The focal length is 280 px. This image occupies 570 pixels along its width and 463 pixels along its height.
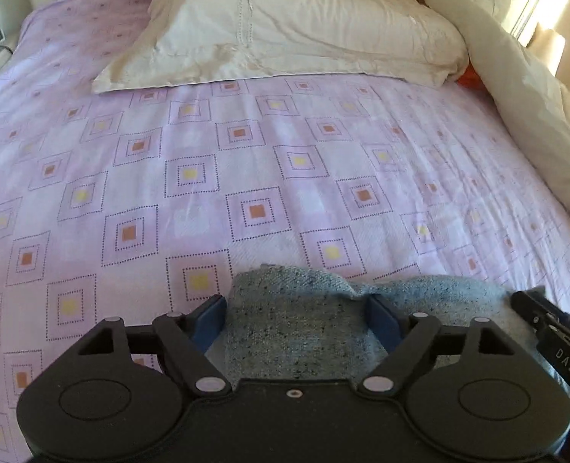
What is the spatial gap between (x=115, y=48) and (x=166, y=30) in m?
0.11

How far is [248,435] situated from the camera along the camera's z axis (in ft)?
0.15

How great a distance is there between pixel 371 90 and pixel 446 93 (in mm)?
193

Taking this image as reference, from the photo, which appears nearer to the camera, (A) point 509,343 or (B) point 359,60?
(A) point 509,343

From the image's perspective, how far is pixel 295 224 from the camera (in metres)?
0.17

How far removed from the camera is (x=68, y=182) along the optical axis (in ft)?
0.51

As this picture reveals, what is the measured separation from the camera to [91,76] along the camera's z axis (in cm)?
22.7

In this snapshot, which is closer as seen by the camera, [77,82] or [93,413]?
[93,413]

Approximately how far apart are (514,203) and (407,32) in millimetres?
297

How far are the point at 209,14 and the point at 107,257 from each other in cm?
25.9

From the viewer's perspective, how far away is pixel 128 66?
0.23m

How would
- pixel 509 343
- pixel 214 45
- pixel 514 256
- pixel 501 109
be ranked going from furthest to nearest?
pixel 501 109 → pixel 214 45 → pixel 514 256 → pixel 509 343

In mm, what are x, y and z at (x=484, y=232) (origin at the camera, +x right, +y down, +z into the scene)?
(179, 0, 209)

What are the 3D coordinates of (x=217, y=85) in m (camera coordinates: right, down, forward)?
(-0.066, -0.140, 0.240)

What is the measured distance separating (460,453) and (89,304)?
6.42 inches

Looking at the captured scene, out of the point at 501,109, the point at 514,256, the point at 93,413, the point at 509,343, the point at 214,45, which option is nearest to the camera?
the point at 93,413

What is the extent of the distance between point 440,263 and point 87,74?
0.40 m

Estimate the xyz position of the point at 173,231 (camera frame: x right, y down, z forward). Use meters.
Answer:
(-0.064, 0.000, 0.154)

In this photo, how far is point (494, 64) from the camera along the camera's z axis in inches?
14.73

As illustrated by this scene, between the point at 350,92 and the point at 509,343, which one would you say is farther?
the point at 350,92

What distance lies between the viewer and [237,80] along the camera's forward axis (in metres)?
0.25

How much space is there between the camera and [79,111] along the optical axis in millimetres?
195

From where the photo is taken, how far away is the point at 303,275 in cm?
13.4
